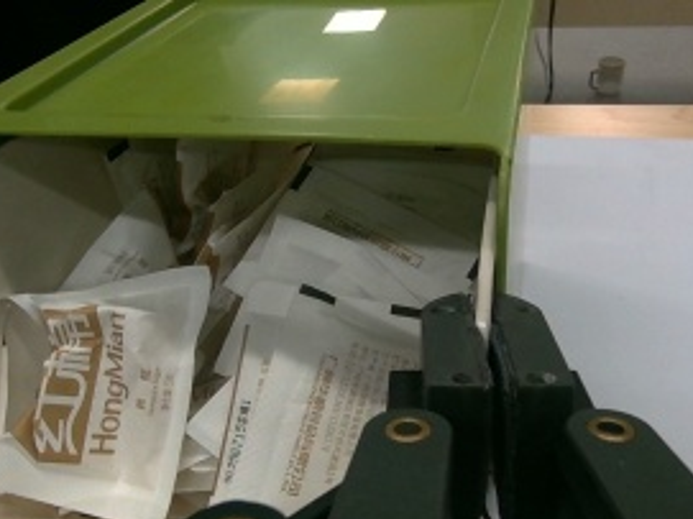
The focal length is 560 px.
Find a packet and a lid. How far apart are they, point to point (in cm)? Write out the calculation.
Packet: at (83, 453), depth ≈ 13.5 cm
Lid: at (397, 70), depth ≈ 12.8 cm
Gap in the image plane ≈ 11.9 cm
Depth gap = 13.5 - 12.8 = 0.7 cm
Distance = √(gap in the image plane² + depth gap²) = √(11.9² + 0.7²) = 11.9 cm
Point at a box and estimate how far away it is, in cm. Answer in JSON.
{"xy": [218, 70], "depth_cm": 14.5}
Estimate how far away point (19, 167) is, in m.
0.14
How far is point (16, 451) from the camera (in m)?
0.12
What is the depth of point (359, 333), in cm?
13.6
